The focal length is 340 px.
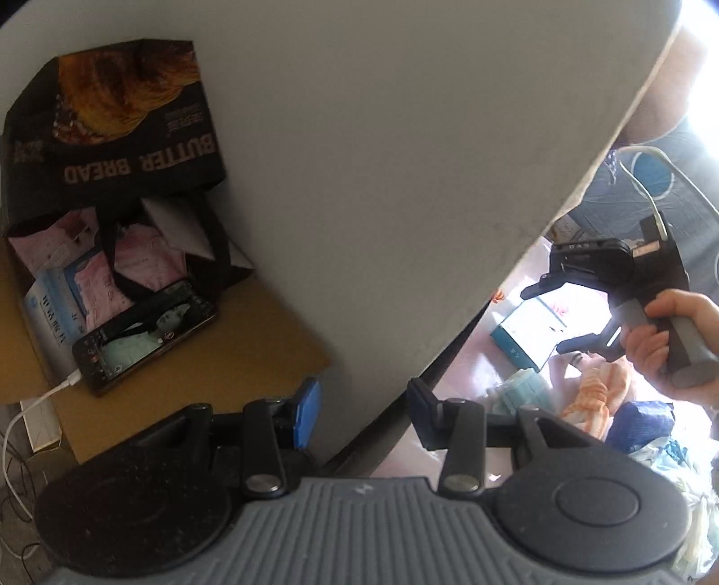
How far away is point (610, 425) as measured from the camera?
275mm

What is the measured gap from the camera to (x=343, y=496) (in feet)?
0.188

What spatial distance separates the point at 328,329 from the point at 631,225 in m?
1.457

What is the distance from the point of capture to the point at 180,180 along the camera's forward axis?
1.033 ft

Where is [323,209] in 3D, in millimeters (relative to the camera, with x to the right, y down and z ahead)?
(-34, -79, 270)

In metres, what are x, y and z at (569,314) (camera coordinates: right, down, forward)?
(0.317, 0.015, 0.452)

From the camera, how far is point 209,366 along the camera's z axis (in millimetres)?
299

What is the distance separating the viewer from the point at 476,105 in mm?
150

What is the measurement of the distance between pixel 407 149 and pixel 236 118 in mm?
214

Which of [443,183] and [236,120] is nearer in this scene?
[443,183]

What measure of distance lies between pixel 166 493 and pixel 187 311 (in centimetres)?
30.7

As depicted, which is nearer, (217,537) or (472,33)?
(217,537)

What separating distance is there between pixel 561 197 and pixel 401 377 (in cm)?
21.0

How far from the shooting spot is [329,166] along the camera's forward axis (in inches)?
9.54

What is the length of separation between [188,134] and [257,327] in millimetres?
240

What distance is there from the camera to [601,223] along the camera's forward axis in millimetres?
1185

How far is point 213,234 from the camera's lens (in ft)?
1.043

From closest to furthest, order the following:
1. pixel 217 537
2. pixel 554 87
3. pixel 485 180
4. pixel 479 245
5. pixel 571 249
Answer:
pixel 217 537 → pixel 554 87 → pixel 485 180 → pixel 479 245 → pixel 571 249

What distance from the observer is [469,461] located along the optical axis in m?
0.068

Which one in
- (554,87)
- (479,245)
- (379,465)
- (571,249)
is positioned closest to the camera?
(554,87)

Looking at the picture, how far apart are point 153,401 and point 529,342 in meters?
0.425

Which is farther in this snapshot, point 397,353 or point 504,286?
point 504,286

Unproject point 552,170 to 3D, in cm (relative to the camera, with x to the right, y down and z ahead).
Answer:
(9.6, -6.9, 14.2)
